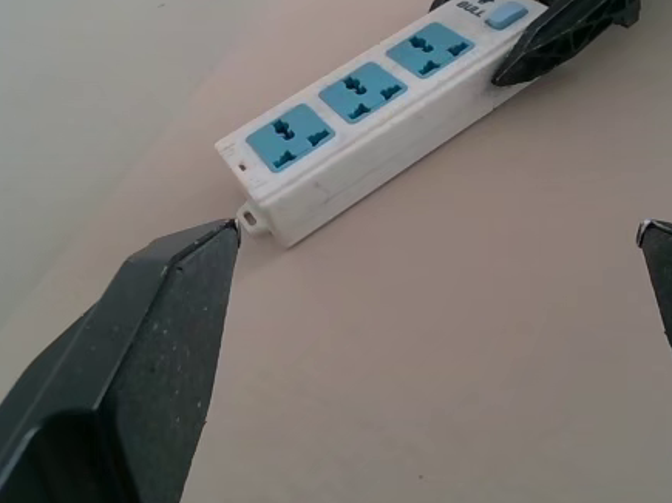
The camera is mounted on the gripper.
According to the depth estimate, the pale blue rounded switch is 30.8 centimeters from the camera.
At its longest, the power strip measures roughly 17.2 centimeters.
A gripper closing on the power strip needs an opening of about 6.2 centimeters.
